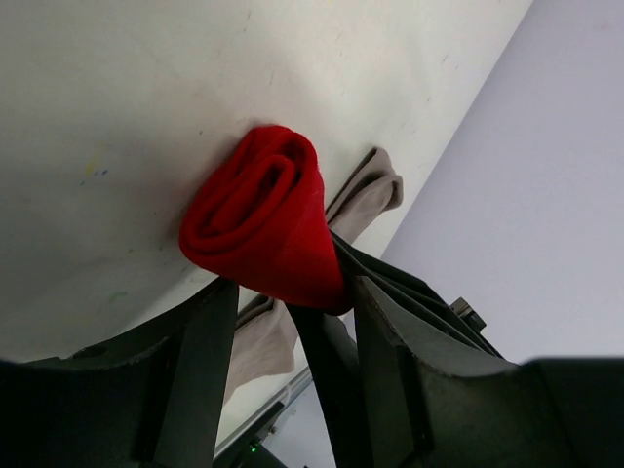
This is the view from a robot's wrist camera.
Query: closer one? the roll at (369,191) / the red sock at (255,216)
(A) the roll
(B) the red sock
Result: B
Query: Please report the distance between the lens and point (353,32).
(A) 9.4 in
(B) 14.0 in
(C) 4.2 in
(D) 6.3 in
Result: D
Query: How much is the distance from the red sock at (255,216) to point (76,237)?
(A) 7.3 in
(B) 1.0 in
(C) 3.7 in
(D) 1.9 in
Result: D
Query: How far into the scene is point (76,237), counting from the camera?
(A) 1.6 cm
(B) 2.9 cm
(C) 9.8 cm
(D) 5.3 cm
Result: C
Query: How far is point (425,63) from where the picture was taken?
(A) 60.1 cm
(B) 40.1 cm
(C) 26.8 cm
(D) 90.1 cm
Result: C
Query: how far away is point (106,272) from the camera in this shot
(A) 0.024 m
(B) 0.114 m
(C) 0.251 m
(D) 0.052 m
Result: B
